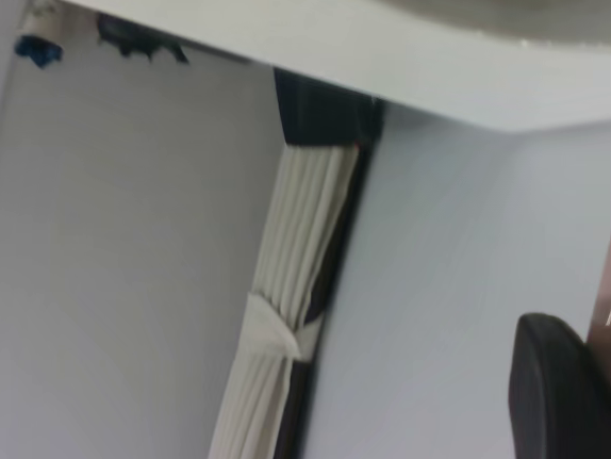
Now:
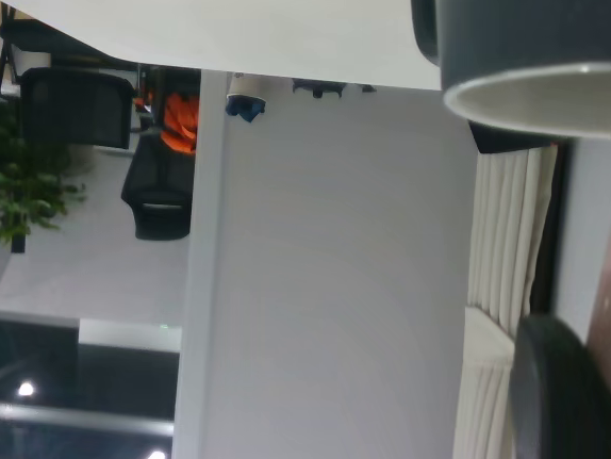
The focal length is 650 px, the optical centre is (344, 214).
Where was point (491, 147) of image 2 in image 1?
[297, 139]
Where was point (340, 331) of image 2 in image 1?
[112, 309]
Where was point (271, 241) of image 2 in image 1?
[47, 202]
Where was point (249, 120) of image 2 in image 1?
[41, 66]
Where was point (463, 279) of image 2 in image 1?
[252, 268]
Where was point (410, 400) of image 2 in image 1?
[178, 387]
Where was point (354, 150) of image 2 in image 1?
[158, 120]
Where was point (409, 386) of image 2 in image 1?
[179, 371]
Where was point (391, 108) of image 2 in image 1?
[203, 83]
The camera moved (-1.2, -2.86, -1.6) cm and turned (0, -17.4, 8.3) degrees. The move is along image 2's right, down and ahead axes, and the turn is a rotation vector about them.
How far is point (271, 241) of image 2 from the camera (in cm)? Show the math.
Same point in image 1: (47, 202)
Lens distortion: small
Without the rotation = (47, 202) rotated by (0, 17.4, -8.3) degrees = (263, 229)
Parallax in y = 229 − 241 = -12 px
Pixels from centre = 229 − 214 = 15 px
Depth = (focal length × move down − pixels from centre × move ahead) / parallax = (650 × (-2.86) − 15 × (-1.6)) / (-12) = (-1859 − (-24)) / (-12) = -1835 / (-12) = 152.9 cm
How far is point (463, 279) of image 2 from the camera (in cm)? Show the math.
Same point in image 1: (252, 268)
Lens distortion: small
Without the rotation = (252, 268) rotated by (0, 17.4, -8.3) degrees = (459, 267)
Parallax in y = 267 − 279 = -12 px
Pixels from centre = 267 − 214 = 53 px
Depth = (focal length × move down − pixels from centre × move ahead) / parallax = (650 × (-2.86) − 53 × (-1.6)) / (-12) = (-1859 − (-84.8)) / (-12) = -1774.2 / (-12) = 147.8 cm
